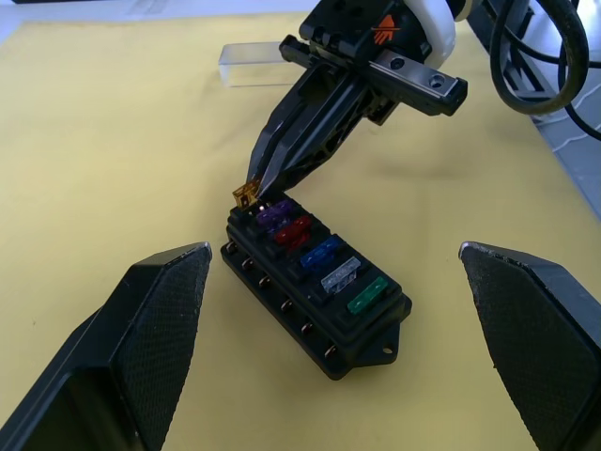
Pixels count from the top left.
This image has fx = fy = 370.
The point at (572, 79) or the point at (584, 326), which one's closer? point at (584, 326)
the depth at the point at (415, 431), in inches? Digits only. 5.8
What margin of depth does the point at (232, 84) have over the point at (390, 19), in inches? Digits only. 7.1
